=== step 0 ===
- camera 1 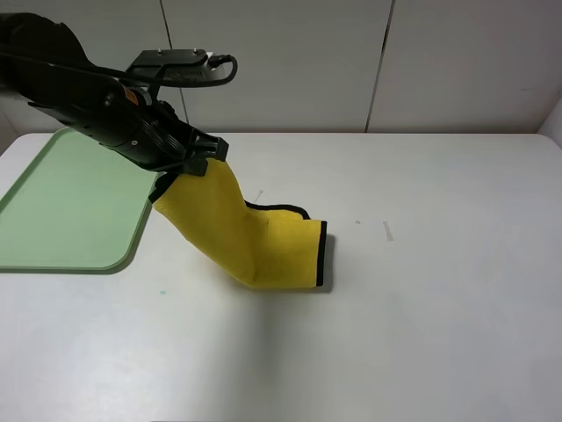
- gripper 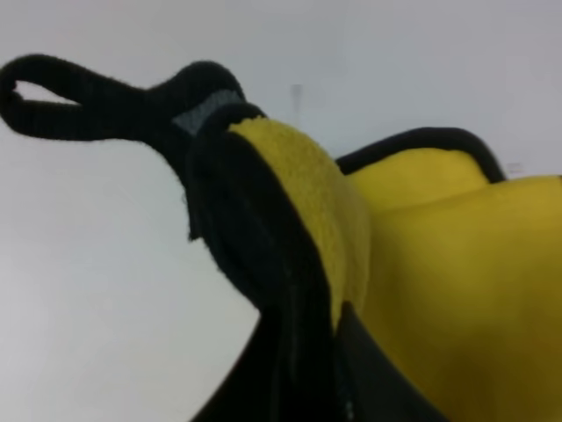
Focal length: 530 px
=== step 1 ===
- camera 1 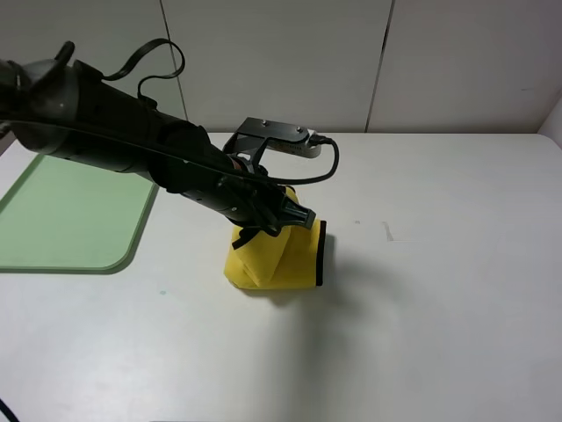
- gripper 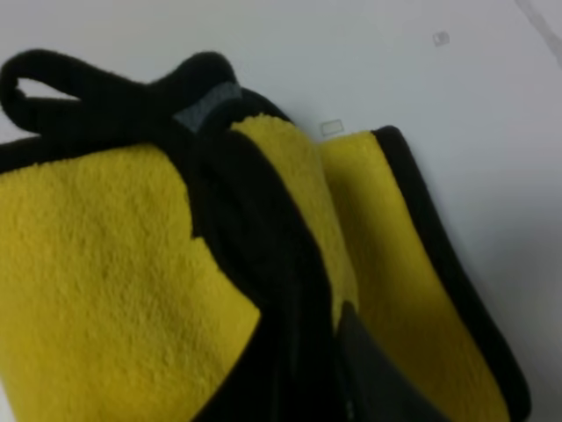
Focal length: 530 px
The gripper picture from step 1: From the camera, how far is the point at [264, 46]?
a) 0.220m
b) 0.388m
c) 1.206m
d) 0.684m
a)
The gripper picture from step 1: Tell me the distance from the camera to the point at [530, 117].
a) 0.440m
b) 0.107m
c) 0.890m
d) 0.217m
d)
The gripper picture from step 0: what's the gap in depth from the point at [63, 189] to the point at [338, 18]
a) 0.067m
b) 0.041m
b)
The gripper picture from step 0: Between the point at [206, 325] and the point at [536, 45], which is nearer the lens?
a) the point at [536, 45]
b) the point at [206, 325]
b)
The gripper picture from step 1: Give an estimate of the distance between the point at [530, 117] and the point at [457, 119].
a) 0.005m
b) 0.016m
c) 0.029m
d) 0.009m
c)
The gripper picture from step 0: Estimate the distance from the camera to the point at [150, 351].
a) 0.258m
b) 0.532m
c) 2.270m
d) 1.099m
a)
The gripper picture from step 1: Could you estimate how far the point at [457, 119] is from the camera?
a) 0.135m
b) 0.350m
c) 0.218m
c)
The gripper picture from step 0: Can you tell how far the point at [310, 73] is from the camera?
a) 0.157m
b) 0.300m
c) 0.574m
b)
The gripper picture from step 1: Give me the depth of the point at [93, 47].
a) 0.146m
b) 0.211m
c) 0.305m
b)
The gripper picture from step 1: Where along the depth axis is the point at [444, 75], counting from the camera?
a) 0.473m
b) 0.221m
b)
